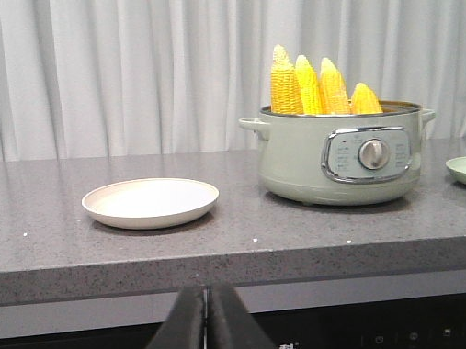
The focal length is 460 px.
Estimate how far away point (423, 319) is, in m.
0.59
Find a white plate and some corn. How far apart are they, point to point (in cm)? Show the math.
White plate: pixel (160, 202), depth ≈ 69.7 cm
Corn: pixel (286, 101), depth ≈ 67.9 cm
Difference across the image ≈ 24.1 cm
Depth difference = 69.7 - 67.9 = 1.8 cm
Total distance = √(difference across the image² + depth difference²) = √(24.1² + 1.8²) = 24.2 cm
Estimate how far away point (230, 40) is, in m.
1.05
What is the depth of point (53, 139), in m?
1.09
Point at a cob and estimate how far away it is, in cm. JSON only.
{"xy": [364, 100], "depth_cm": 73.8}
